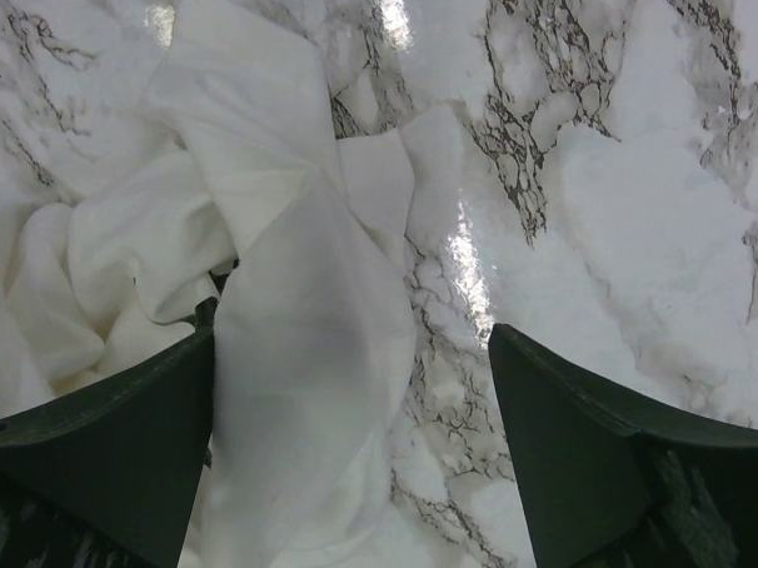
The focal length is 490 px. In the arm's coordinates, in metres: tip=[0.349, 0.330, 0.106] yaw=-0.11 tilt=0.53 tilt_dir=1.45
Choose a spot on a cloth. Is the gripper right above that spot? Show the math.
Cloth: at (85, 287)
Where the gripper would land: (356, 335)
Gap right in the picture ≈ -0.102 m
Gap up in the picture ≈ 0.003 m
Picture right, in the arm's axes = (cos(yaw), sin(yaw)) = (cos(-0.11), sin(-0.11)) = (0.994, -0.110)
Picture up, in the arm's axes = (-sin(yaw), cos(yaw)) = (0.110, 0.994)
Move = gap right · picture right + gap up · picture up = -0.102 · (0.994, -0.110) + 0.003 · (0.110, 0.994) = (-0.101, 0.014) m
Target = tip + move = (0.349, 0.330) + (-0.101, 0.014) = (0.248, 0.344) m
Distance to move = √((-0.101)² + 0.014²) = 0.102 m
Lined up (within 0.02 m)? 0.102 ≥ 0.02, so no
